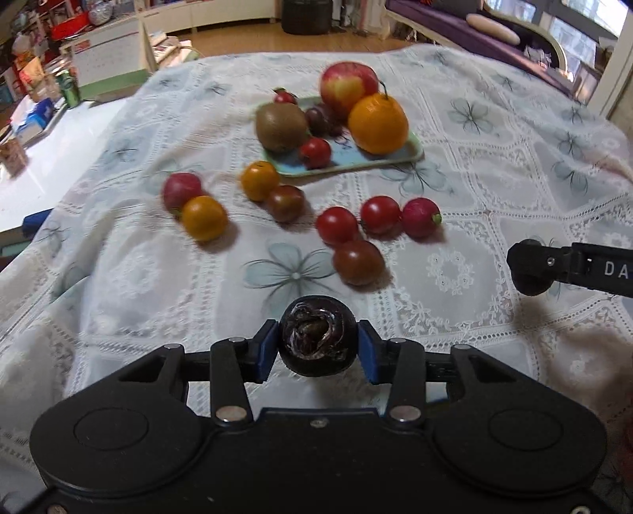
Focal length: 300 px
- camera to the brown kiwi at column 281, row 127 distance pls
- Approximately 0.288 metres
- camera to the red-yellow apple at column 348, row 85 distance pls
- Approximately 0.303 metres
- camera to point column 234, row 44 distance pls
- Approximately 1.641 metres
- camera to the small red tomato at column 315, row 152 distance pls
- Approximately 0.287 metres
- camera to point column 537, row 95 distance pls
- Approximately 0.464 metres
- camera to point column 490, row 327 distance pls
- Approximately 0.214 metres
